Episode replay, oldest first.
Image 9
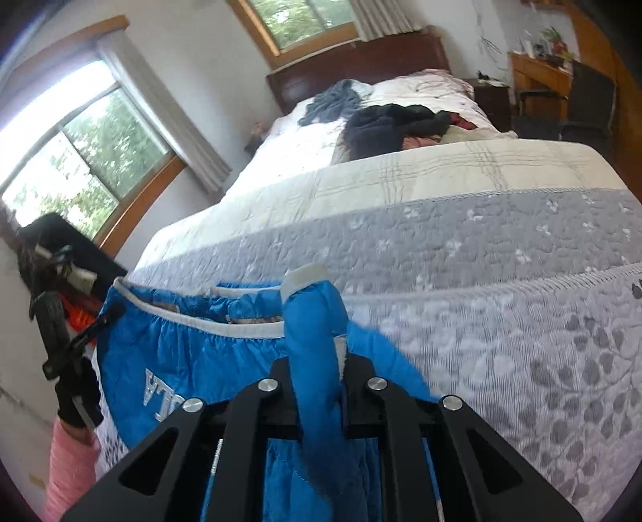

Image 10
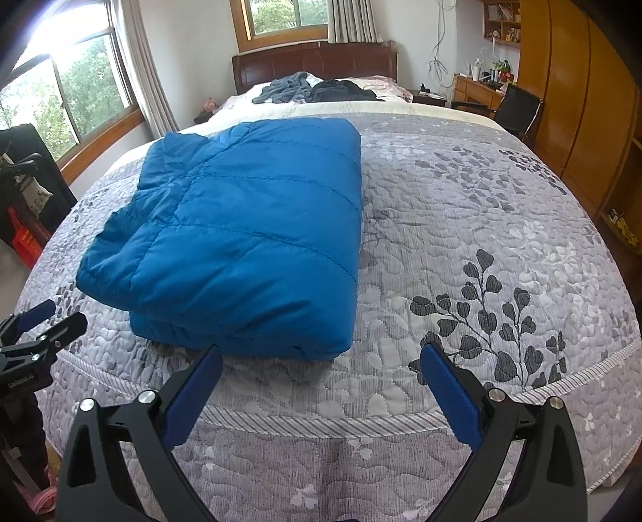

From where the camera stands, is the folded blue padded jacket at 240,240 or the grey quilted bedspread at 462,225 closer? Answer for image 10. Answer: The folded blue padded jacket
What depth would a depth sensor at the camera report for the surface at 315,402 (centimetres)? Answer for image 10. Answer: 17.4 cm
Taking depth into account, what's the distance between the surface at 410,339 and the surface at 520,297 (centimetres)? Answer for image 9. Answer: 13.1 cm
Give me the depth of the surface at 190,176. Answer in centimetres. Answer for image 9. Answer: 181.9 cm
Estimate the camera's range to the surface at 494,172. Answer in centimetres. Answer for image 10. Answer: 35.5 cm
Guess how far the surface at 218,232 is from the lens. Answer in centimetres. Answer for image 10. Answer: 14.6 cm
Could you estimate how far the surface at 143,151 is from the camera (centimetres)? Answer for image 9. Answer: 150.9 cm
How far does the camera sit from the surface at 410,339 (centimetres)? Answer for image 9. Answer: 23.2 cm
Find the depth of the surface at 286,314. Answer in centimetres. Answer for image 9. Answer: 9.9 cm
